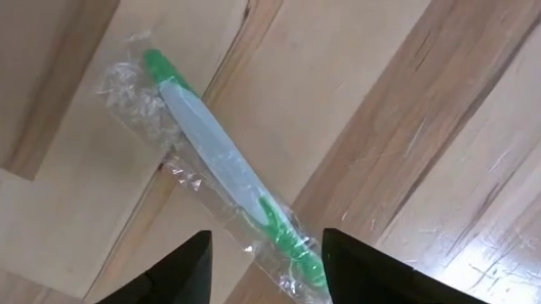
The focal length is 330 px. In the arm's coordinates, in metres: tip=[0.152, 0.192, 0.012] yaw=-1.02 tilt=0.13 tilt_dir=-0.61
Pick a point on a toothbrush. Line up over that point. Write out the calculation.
Toothbrush: at (201, 128)
Going straight down, the gripper lands at: (263, 217)
Error right in the image ≈ -0.022 m
Error up in the image ≈ 0.035 m
Image right, in the arm's axes = (cos(yaw), sin(yaw)) = (cos(-1.02), sin(-1.02)) = (0.523, -0.852)
Image up, in the arm's axes = (-sin(yaw), cos(yaw)) = (0.852, 0.523)
Move = error right * image right + error up * image up = -0.022 * (0.523, -0.852) + 0.035 * (0.852, 0.523) = (0.018, 0.037) m
Goal = tip + move = (0.152, 0.192) + (0.018, 0.037) = (0.170, 0.229) m
Distance to move = sqrt(0.018^2 + 0.037^2) = 0.041 m
Lined up before moving (within 0.02 m)? 0.041 >= 0.02, so no
